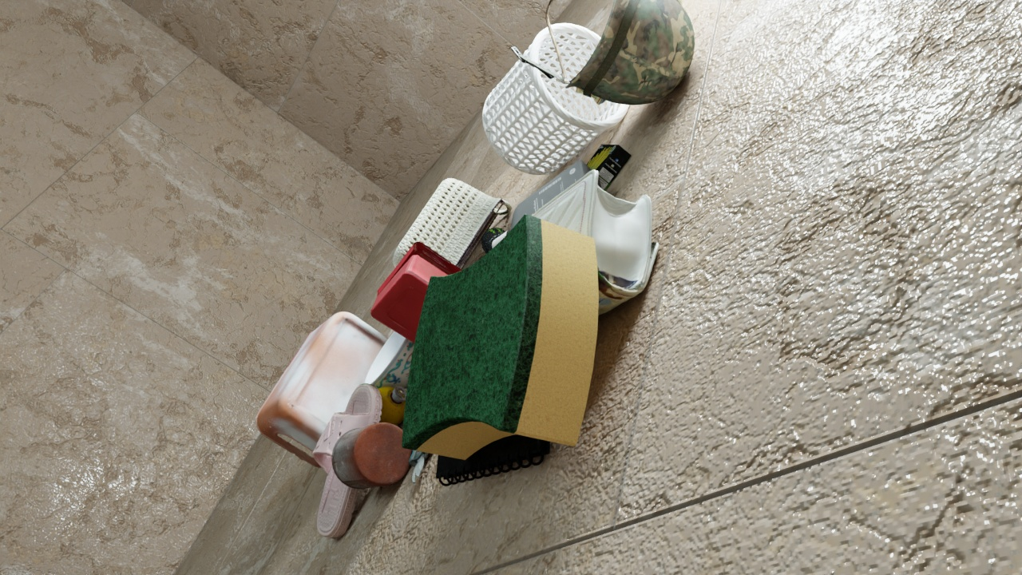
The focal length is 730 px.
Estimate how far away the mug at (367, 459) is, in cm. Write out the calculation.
Edges: (332, 455), (410, 455)
Actual size across the line of sight ≈ 11.4 cm
Size in pixels = 410 - 332 = 78 px
Depth = focal length * actual size / size in pixels = 730 * 11.4 / 78 = 106.7 cm
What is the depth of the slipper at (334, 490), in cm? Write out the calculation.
Edges: (361, 384), (328, 538)
Actual size across the line of sight ≈ 24.3 cm
Size in pixels = sqrt((361 - 328)^2 + (538 - 384)^2) = 157 px
Depth = focal length * actual size / size in pixels = 730 * 24.3 / 157 = 113.0 cm
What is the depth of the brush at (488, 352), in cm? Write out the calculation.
Edges: (532, 216), (532, 438)
Actual size across the line of sight ≈ 22.1 cm
Size in pixels = 438 - 216 = 222 px
Depth = focal length * actual size / size in pixels = 730 * 22.1 / 222 = 72.7 cm
